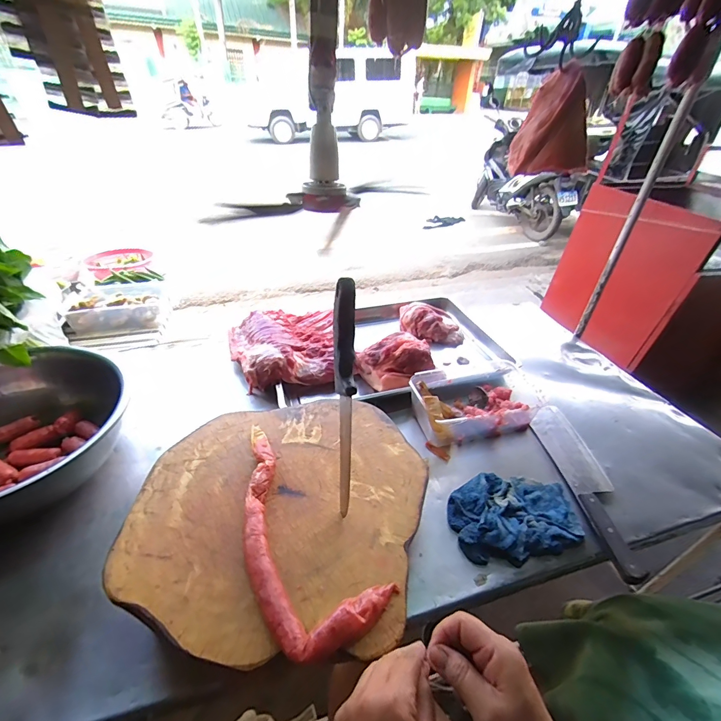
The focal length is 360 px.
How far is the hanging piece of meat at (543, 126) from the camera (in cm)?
69.4
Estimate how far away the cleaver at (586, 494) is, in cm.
66.6
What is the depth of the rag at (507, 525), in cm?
60.1
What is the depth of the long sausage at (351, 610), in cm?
47.3
